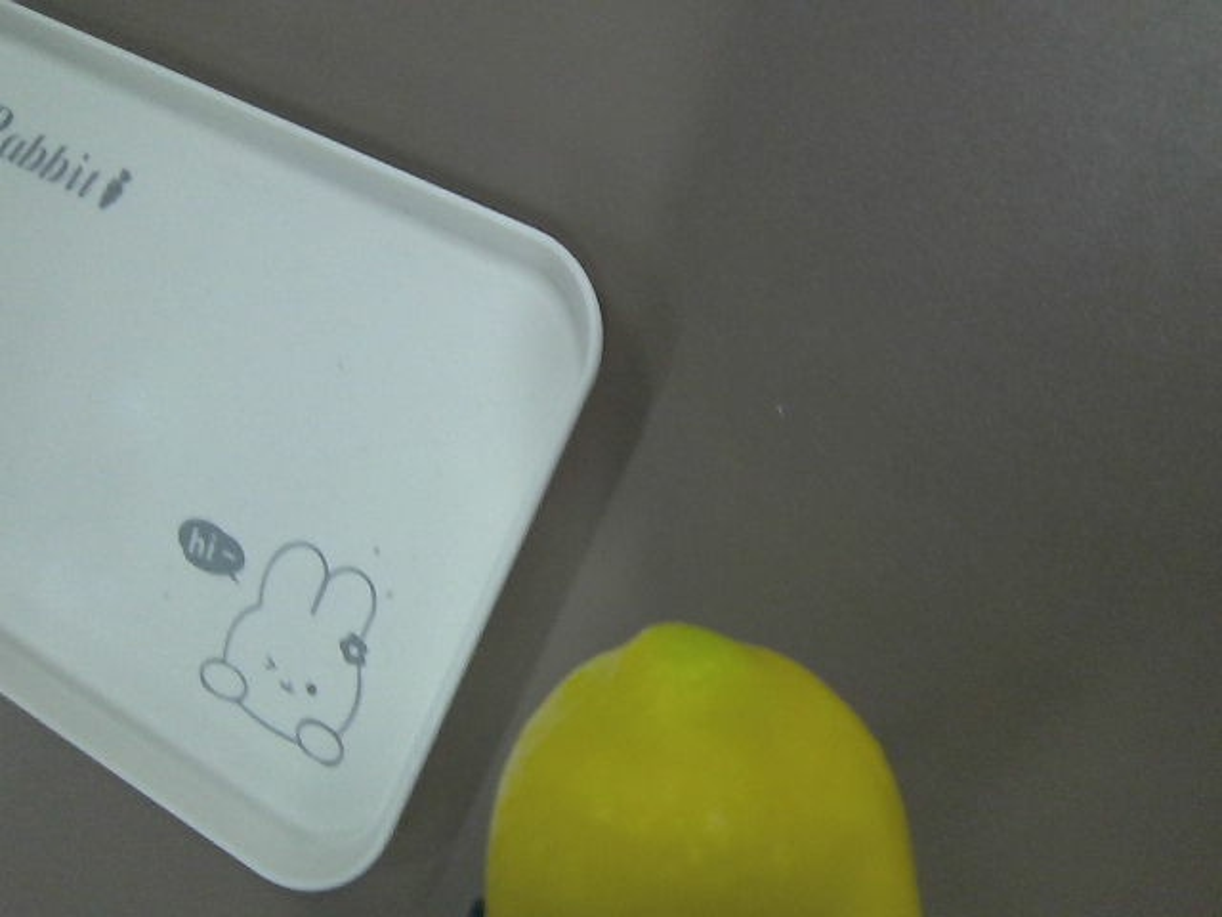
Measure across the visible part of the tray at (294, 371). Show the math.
Real size ≈ 22.5 cm
Edges: (61, 734), (320, 139)
Size in pixels = √((320 - 61)² + (734 - 139)²) = 649 px
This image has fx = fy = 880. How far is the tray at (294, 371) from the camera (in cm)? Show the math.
Distance from the camera = focal length · real size / size in pixels = 880 · 22.5 / 649 = 30.5 cm
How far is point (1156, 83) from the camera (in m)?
0.231
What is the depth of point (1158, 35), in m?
0.231
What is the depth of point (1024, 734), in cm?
23.7
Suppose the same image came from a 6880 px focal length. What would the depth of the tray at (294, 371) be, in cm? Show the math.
Distance from the camera = focal length · real size / size in pixels = 6880 · 22.5 / 649 = 238.5 cm
